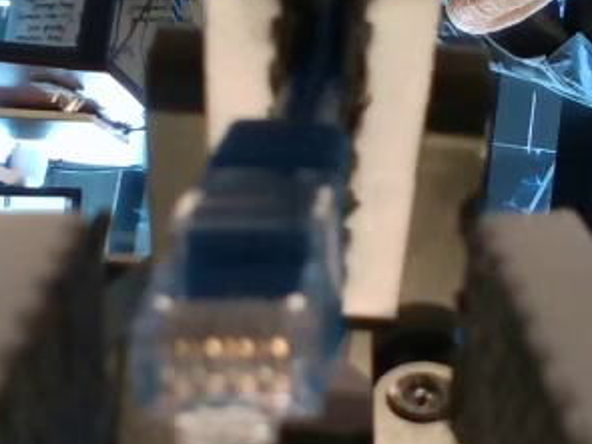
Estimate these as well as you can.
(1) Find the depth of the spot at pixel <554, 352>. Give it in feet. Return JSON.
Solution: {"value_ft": 0.3}
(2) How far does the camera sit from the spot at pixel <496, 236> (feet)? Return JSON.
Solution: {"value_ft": 0.3}
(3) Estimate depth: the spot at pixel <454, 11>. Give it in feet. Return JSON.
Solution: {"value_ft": 4.3}
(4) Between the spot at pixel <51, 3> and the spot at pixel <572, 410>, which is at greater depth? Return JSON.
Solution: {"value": "spot at pixel <51, 3>"}
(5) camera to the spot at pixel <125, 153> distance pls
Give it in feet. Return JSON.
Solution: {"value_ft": 6.8}
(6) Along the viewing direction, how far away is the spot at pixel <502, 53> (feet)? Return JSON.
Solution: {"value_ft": 6.4}
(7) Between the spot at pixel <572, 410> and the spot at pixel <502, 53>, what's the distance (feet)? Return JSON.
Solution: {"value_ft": 6.3}
